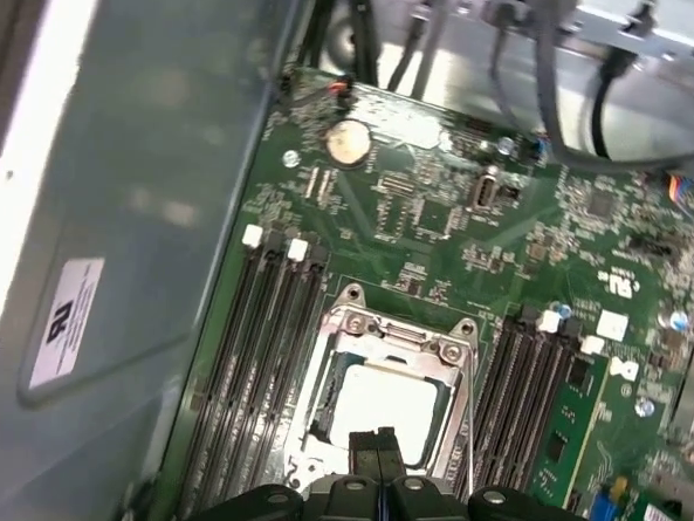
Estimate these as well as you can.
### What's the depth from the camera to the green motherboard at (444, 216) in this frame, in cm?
21.9 cm

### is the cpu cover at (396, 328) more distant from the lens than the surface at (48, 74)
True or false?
true

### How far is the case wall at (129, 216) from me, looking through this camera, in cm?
12.2 cm

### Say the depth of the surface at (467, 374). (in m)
0.215 m

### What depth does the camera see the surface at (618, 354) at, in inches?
8.6 in

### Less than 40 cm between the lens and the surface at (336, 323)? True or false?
true

